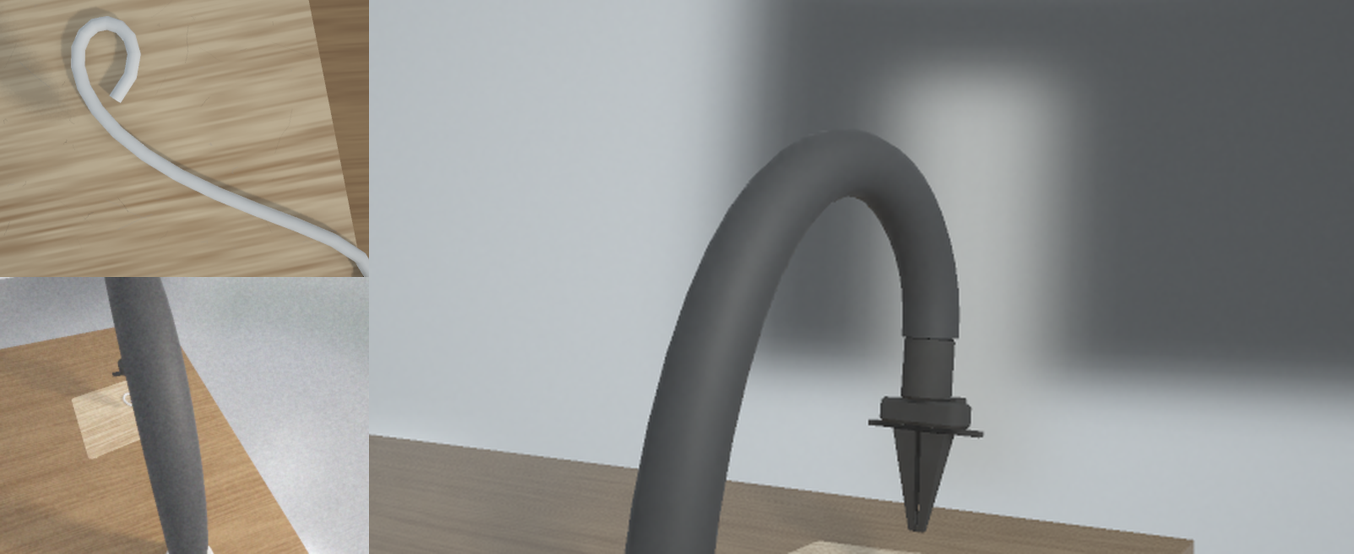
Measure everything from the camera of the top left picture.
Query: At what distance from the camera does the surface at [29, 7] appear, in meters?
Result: 0.165 meters
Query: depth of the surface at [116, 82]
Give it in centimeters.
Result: 16.5 centimeters
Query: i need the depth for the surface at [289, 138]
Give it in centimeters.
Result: 16.6 centimeters
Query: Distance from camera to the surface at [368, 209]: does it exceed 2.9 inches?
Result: Yes
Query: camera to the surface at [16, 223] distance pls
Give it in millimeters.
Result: 167 millimeters
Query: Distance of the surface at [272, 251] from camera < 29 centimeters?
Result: Yes
